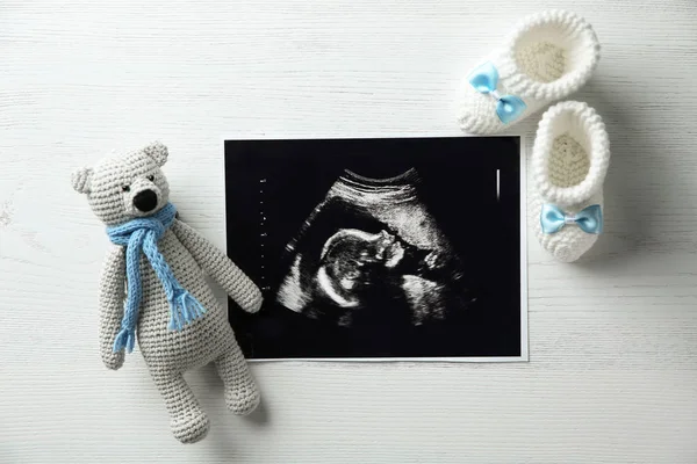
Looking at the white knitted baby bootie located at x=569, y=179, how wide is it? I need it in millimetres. Best guess: 41 mm.
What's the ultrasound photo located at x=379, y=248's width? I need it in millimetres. Looks like 182 mm.
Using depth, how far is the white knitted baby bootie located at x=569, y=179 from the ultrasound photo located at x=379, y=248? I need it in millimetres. roughly 121 mm
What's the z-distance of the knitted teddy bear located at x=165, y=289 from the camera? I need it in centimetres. That's 50.4 cm.
